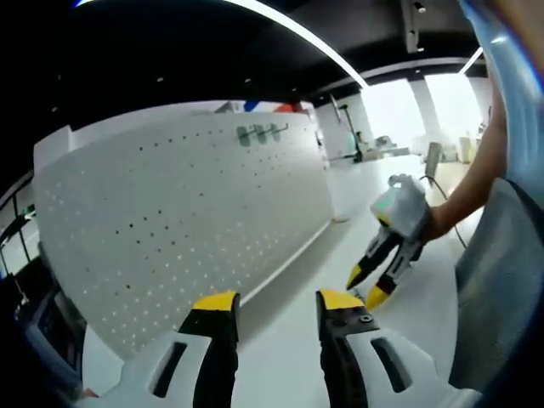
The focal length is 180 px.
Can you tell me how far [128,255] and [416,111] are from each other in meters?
5.716

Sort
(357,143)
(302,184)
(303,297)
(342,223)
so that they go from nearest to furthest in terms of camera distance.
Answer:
(303,297) → (302,184) → (342,223) → (357,143)

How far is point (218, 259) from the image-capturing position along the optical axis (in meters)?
0.302

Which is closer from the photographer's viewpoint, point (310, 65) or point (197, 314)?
point (197, 314)

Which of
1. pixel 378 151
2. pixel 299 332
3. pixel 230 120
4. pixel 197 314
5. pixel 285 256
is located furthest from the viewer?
pixel 378 151

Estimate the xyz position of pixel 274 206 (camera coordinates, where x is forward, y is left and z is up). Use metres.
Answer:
(0.409, 0.001, 0.005)

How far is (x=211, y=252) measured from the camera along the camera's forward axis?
0.963ft

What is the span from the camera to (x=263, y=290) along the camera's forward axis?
1.186 feet

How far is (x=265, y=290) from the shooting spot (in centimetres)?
35.9

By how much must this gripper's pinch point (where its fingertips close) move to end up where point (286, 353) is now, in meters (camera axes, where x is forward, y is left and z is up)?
(0.073, -0.019, -0.157)

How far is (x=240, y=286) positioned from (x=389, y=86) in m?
5.756

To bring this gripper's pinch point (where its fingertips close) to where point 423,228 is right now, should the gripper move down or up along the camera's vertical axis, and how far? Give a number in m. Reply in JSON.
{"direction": "up", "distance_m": 0.023}

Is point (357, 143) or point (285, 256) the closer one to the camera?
point (285, 256)

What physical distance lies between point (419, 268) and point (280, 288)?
28.7cm

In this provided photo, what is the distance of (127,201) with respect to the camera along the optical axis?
19.5 centimetres

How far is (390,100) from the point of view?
3608 mm

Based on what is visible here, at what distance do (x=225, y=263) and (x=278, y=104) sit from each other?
180.13 inches

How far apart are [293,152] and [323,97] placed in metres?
5.130

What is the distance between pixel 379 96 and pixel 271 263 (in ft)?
18.261

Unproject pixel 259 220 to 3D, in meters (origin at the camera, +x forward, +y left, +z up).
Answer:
(0.375, 0.033, -0.026)

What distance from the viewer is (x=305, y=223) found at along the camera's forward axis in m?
0.492

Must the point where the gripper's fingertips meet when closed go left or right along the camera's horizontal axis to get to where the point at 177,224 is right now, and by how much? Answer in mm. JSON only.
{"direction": "left", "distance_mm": 151}

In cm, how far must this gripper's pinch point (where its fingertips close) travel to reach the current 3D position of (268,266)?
27.5

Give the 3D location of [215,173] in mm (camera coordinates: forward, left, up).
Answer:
(305, 106, 61)

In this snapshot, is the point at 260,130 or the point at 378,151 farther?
the point at 378,151

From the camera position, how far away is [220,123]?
310mm

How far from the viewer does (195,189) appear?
278 mm
